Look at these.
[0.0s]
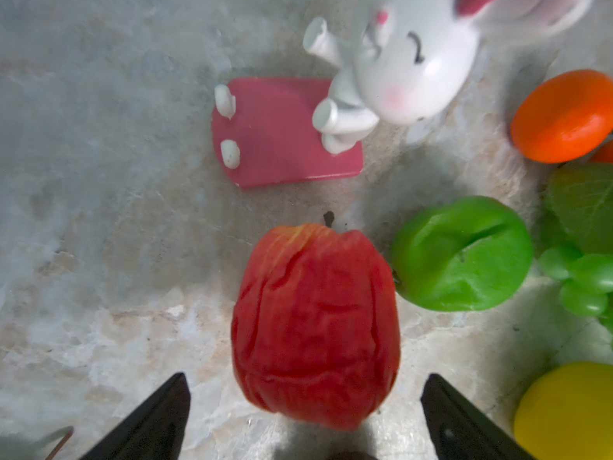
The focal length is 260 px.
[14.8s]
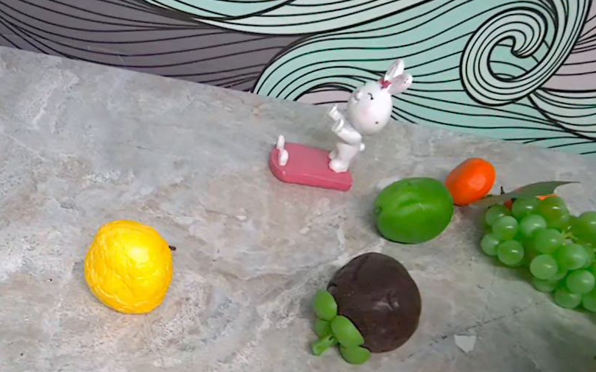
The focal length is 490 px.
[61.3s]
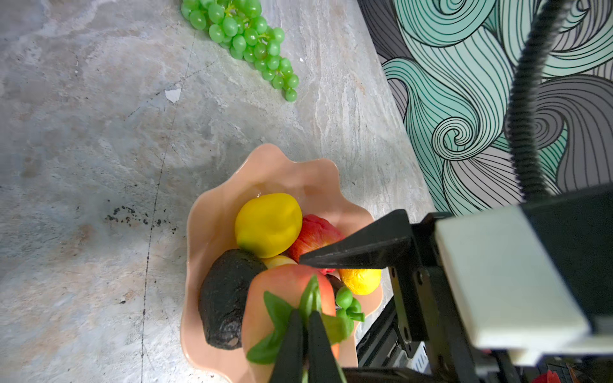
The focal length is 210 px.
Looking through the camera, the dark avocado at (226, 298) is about 153 millimetres away.
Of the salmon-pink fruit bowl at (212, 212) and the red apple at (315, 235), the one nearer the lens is the salmon-pink fruit bowl.
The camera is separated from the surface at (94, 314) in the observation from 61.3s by 178 millimetres.
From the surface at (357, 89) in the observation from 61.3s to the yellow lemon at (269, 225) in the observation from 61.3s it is 422 millimetres.
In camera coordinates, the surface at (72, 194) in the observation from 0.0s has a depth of 129 millimetres.
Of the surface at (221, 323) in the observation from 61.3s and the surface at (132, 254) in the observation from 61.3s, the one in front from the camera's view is the surface at (221, 323) in the observation from 61.3s.
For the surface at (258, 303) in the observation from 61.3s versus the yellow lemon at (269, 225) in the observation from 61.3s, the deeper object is the yellow lemon at (269, 225) in the observation from 61.3s.
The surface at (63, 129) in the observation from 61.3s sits 190 millimetres from the camera.
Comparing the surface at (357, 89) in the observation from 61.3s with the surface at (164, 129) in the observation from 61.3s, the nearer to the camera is the surface at (164, 129) in the observation from 61.3s.
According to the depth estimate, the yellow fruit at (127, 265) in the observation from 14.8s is 278 millimetres from the camera.
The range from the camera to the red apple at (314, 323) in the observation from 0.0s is 86 millimetres.
